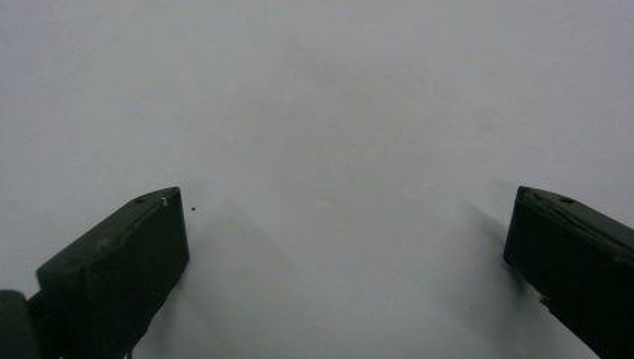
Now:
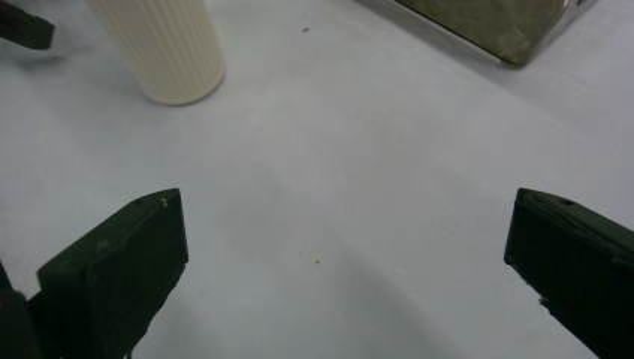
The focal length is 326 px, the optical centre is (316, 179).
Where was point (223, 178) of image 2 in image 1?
[53, 110]
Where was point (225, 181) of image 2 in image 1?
[55, 114]
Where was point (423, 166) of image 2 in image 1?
[350, 59]
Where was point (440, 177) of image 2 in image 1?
[373, 69]
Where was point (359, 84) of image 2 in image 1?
out of view
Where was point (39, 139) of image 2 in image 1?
out of view
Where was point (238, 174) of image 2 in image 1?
[77, 101]
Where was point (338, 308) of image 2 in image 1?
[230, 272]
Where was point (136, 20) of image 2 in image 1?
out of view
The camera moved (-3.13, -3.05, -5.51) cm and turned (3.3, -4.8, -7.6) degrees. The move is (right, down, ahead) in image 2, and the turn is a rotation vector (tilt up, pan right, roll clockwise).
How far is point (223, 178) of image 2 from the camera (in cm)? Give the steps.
Match in image 1: (53, 110)
Lens distortion: small
Without the rotation = (53, 110) rotated by (-3.3, 4.8, 7.6) degrees = (107, 103)
Disparity in x = 107 - 223 = -116 px
Pixels from centre = 107 - 316 = -209 px
Depth = (focal length * move right - pixels from centre * move ahead) / disparity = (326 * (-3.13) - (-209) * (-5.51)) / (-116) = (-1020.38 - 1151.59) / (-116) = -2171.97 / (-116) = 18.7 cm
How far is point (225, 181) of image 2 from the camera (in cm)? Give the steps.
Match in image 1: (55, 114)
Lens distortion: small
Without the rotation = (55, 114) rotated by (-3.3, 4.8, 7.6) degrees = (108, 107)
Disparity in x = 108 - 225 = -117 px
Pixels from centre = 108 - 316 = -208 px
Depth = (focal length * move right - pixels from centre * move ahead) / disparity = (326 * (-3.13) - (-208) * (-5.51)) / (-117) = (-1020.38 - 1146.08) / (-117) = -2166.46 / (-117) = 18.5 cm
